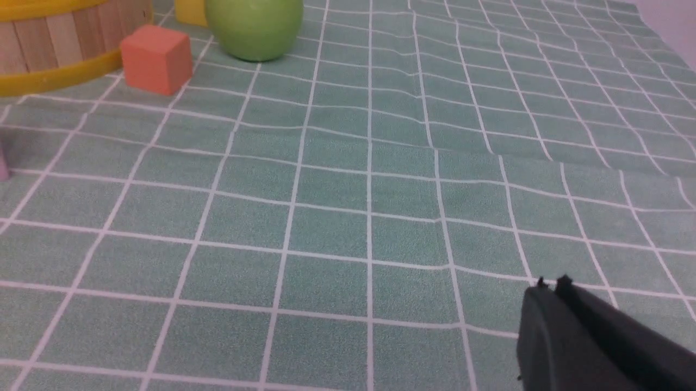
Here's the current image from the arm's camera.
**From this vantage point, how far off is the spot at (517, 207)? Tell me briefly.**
Depth: 336 mm.

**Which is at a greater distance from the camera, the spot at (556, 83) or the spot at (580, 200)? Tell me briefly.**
My answer is the spot at (556, 83).

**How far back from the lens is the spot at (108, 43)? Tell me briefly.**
The depth is 366 mm.

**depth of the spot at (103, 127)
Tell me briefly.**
The depth is 330 mm.

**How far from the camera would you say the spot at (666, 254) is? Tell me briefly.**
About 324 mm from the camera.

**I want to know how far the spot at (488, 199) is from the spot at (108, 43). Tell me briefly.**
roughly 298 mm

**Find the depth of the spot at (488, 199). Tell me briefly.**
That's 338 mm.

